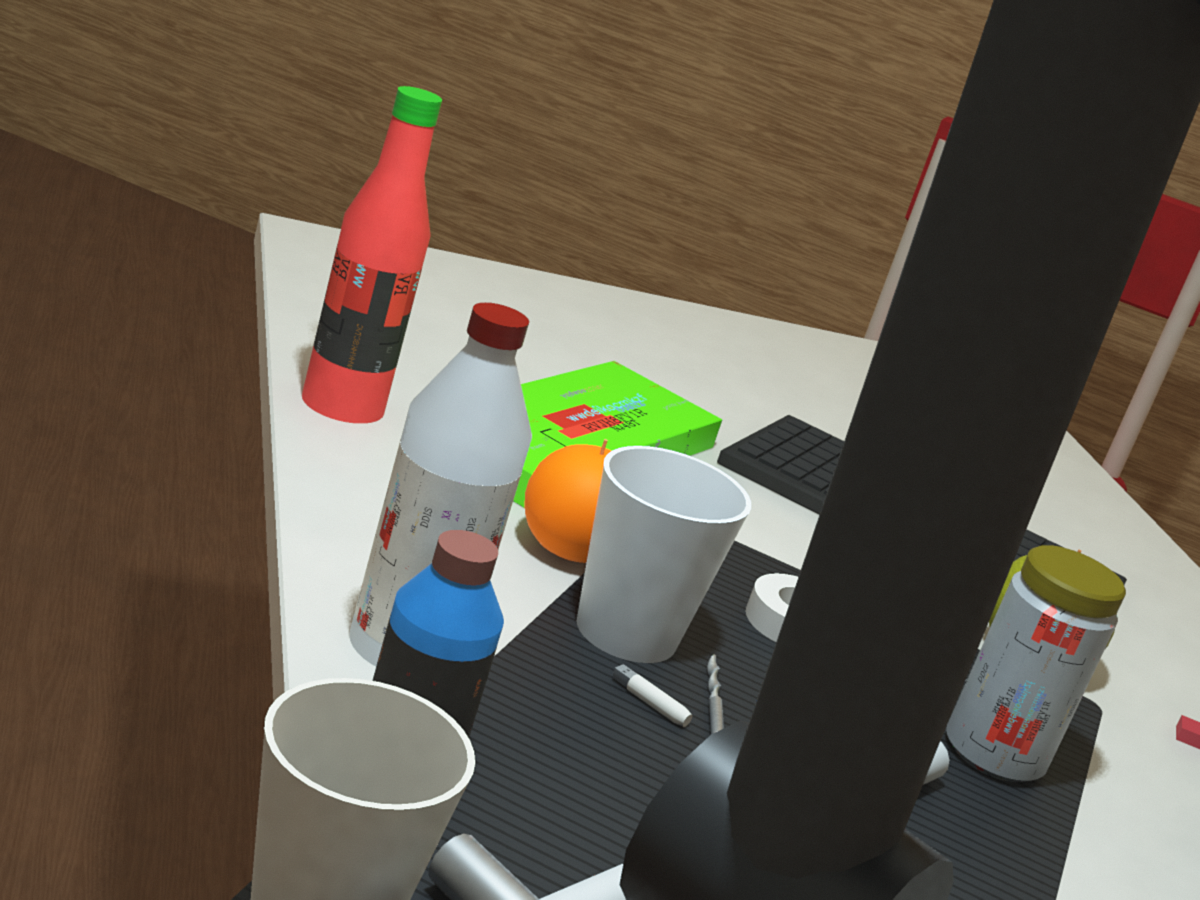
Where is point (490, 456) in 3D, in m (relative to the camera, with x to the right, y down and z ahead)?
(-0.056, 0.003, 0.874)

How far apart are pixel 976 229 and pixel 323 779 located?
441 mm

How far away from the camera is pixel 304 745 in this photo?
0.73 m

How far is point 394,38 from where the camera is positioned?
3.41 meters

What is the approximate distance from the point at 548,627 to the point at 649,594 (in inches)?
2.82

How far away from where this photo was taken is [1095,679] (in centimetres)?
116.6

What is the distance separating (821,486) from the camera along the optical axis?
1288mm

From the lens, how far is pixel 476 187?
3.45 meters

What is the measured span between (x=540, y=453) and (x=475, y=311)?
315mm

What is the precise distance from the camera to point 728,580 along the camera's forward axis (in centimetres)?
114.1

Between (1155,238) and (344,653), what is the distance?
1690mm

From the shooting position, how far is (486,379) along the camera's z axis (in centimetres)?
87.1

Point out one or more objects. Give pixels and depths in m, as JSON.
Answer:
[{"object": "bottle", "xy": [446, 628], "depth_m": 0.813}]

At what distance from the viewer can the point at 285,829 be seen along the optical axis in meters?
0.68

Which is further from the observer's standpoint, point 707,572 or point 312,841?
point 707,572

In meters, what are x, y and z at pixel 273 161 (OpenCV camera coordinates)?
(-0.688, -0.608, 3.588)

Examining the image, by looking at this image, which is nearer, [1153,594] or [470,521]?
[470,521]

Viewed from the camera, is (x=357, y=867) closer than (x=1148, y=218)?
No
